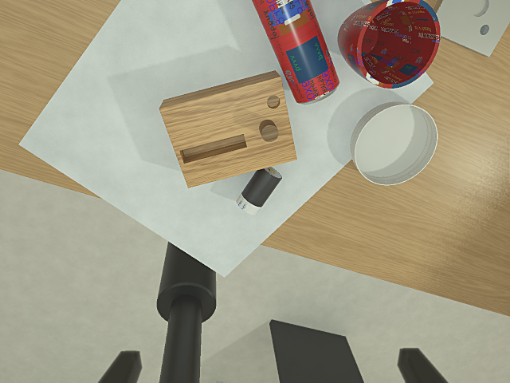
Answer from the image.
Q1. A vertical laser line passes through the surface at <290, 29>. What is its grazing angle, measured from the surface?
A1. 77°

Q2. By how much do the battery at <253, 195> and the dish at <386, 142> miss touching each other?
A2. 3.7 inches

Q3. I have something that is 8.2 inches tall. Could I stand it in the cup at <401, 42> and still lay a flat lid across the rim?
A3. No

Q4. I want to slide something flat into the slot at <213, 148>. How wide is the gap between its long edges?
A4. 0.7 inches

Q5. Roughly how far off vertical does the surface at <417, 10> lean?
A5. 2°

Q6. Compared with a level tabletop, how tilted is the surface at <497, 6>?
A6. 0°

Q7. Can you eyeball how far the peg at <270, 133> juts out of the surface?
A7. 0.8 inches

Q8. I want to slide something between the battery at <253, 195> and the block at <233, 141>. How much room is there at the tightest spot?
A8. 0.2 inches

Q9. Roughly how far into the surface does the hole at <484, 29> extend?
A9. 0.3 inches

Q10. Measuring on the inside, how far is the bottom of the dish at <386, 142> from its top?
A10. 0.8 inches

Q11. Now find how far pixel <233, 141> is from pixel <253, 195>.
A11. 2.9 inches

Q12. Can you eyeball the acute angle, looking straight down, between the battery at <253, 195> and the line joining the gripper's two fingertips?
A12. 57°

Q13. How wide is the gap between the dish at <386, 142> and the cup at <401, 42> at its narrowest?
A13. 2.1 inches

